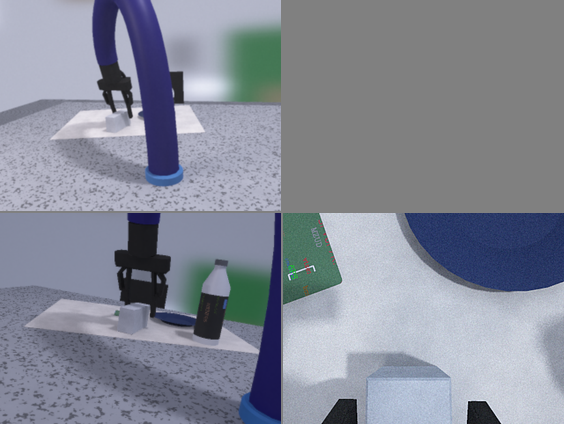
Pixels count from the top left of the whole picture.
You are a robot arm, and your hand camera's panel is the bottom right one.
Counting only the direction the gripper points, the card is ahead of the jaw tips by six centimetres.
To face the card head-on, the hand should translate nine centimetres left and nine centimetres up.
